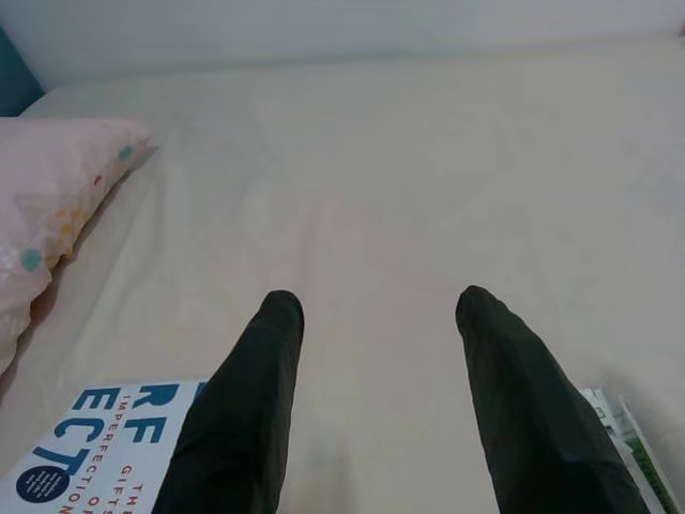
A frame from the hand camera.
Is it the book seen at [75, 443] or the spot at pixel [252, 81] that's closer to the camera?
the book seen at [75, 443]
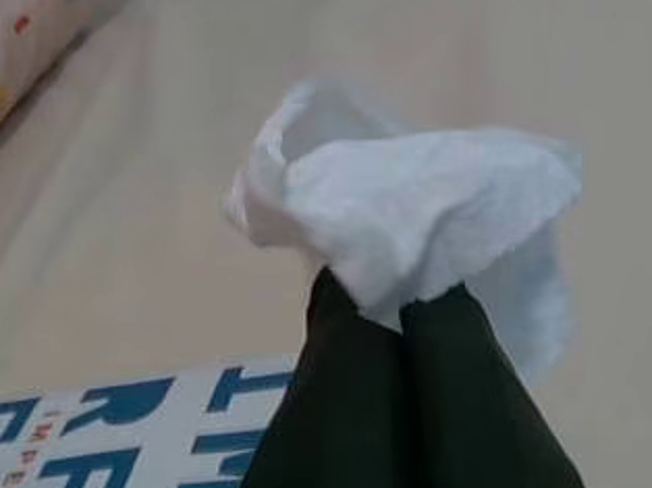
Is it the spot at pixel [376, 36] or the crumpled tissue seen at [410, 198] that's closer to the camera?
the crumpled tissue seen at [410, 198]
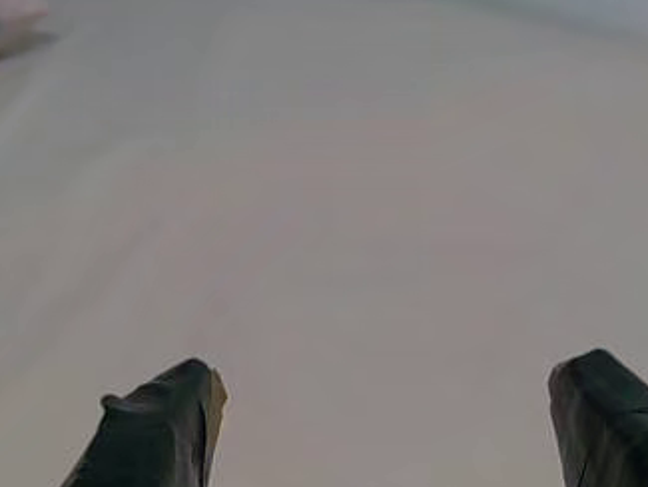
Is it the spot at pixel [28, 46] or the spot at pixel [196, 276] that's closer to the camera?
the spot at pixel [196, 276]
